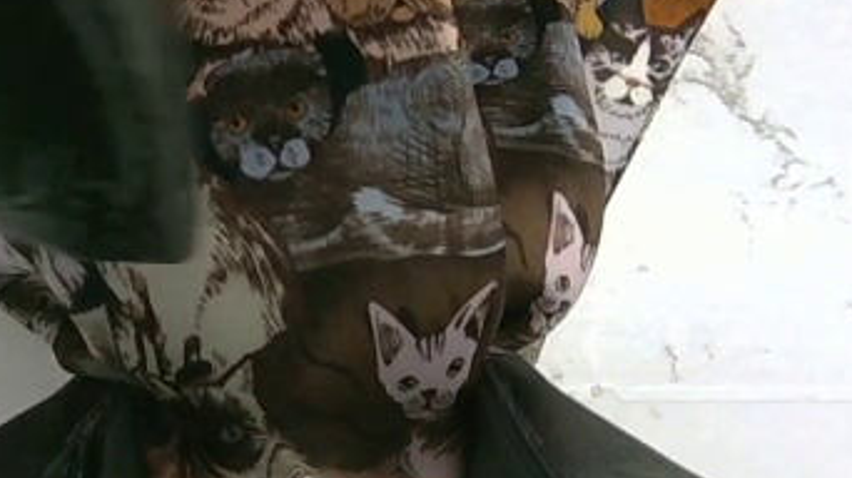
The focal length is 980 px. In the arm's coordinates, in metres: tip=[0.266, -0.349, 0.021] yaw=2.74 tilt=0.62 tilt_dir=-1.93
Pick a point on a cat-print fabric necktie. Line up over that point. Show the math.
Cat-print fabric necktie: pixel (432, 85)
Spot straight below the gripper: (310, 330)
Error right in the image ≈ 0.015 m
Error up in the image ≈ 0.042 m
Image right, in the arm's axes = (cos(yaw), sin(yaw)) = (cos(2.74), sin(2.74)) = (-0.920, 0.391)
Image up, in the arm's axes = (-sin(yaw), cos(yaw)) = (-0.391, -0.920)
Move = error right × image right + error up × image up = 0.015 × (-0.920, 0.391) + 0.042 × (-0.391, -0.920) = (-0.030, -0.033) m
Target = tip + move = (0.266, -0.349) + (-0.030, -0.033) = (0.236, -0.382) m
Length of the move = √((-0.030)² + (-0.033)²) = 0.045 m
Lined up before the move (within 0.02 m)? 0.045 ≥ 0.02, so no
